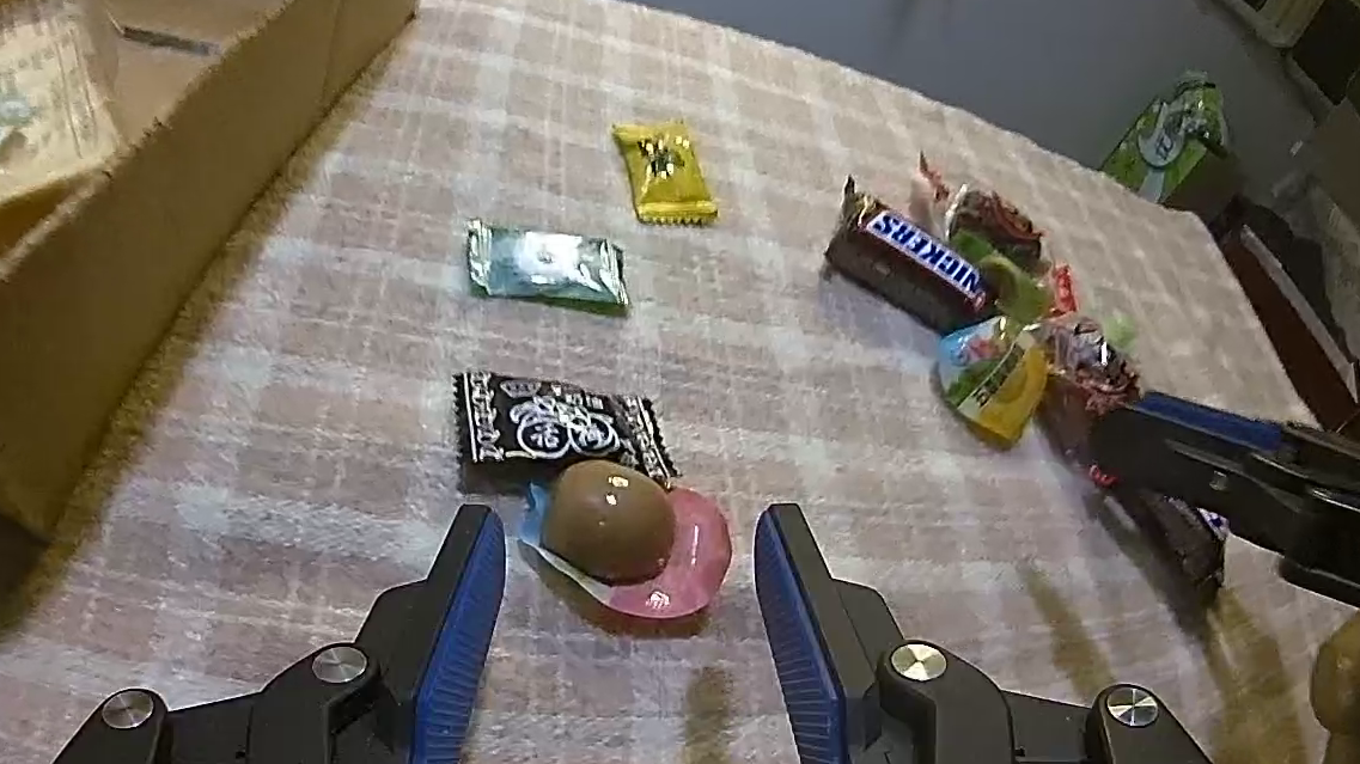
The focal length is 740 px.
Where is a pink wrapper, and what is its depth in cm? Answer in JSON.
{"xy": [632, 539], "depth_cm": 14.3}
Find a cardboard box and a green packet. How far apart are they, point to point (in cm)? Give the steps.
Cardboard box: at (262, 140), depth ≈ 16.7 cm
Green packet: at (547, 267), depth ≈ 19.9 cm
Gap in the image plane ≈ 7.8 cm
Depth gap = 19.9 - 16.7 = 3.2 cm
Total distance = √(gap in the image plane² + depth gap²) = √(7.8² + 3.2²) = 8.4 cm
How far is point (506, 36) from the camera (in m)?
0.277
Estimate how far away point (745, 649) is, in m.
0.149
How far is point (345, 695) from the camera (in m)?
0.069
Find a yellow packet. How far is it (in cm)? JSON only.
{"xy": [668, 176], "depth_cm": 24.0}
